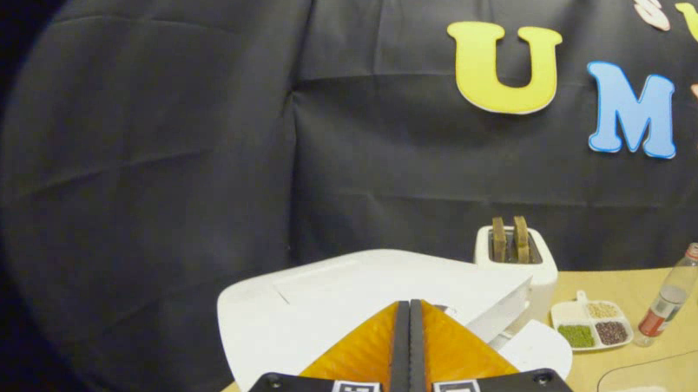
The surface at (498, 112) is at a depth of 663 mm.
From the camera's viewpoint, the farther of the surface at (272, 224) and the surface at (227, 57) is the surface at (272, 224).
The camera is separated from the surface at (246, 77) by 797 mm.
